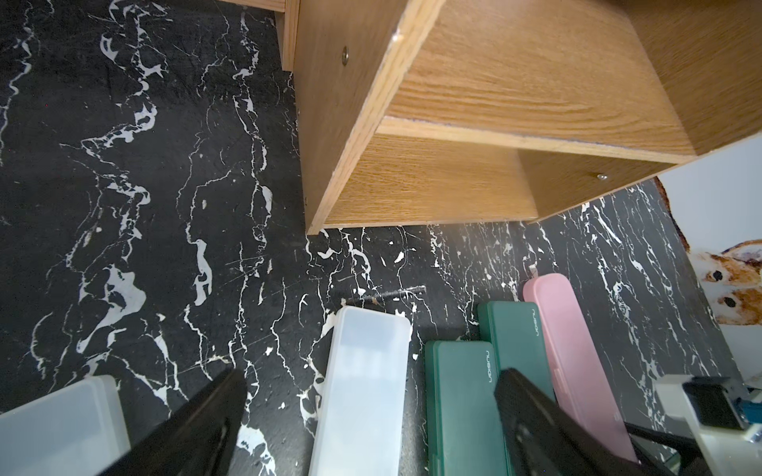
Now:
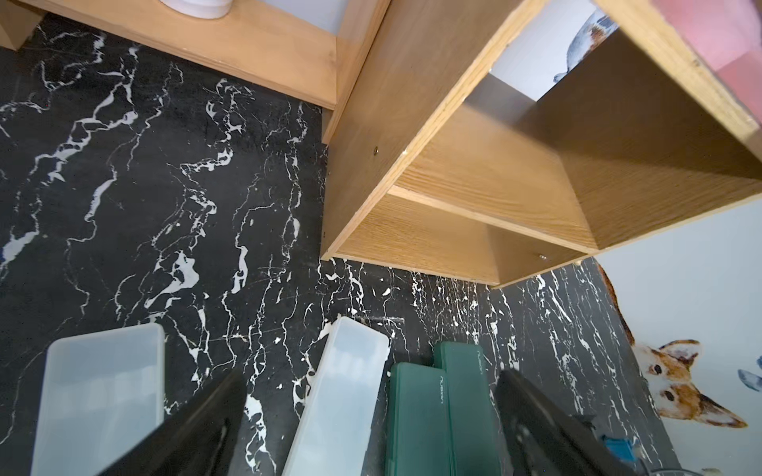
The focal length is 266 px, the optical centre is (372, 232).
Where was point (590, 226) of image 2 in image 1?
[683, 122]
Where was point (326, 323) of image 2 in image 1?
[329, 314]
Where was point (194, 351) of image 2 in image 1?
[161, 391]
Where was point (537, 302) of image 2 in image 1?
[581, 228]
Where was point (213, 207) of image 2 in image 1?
[145, 194]
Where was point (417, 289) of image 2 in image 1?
[437, 245]
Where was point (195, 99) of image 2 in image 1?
[80, 36]
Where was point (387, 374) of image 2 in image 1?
[413, 357]
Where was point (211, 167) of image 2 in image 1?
[128, 136]
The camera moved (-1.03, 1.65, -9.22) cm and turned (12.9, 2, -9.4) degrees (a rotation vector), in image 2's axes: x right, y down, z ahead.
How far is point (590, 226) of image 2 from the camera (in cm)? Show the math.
Match in image 1: (683, 122)
Lens distortion: small
Without the rotation = (683, 122) rotated by (-12.9, -2, 9.4) degrees = (657, 236)
Shift in x = 657 - 590 = 67 px
Pixels from centre = 657 - 372 = 285 px
Depth = (focal length * move right - pixels from centre * move ahead) / shift = (266 * (-1.03) - 285 * (-9.22)) / 67 = (-273.98 - (-2627.7)) / 67 = 2353.72 / 67 = 35.1 cm
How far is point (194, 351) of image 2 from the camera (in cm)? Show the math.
Match in image 1: (161, 391)
Lens distortion: small, but non-square pixels can throw off triangulation
Estimated depth ~ 25.7 cm
